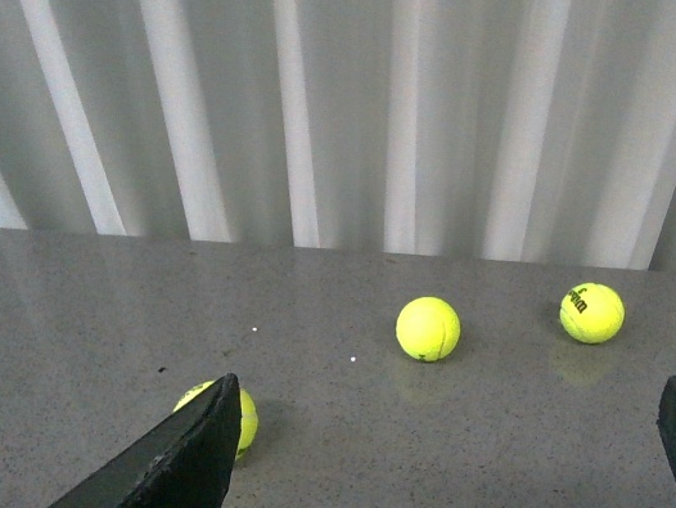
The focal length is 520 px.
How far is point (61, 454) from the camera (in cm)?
42.3
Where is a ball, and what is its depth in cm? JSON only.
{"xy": [427, 320], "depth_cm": 52.2}
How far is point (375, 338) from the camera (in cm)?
58.2
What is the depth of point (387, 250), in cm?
77.4
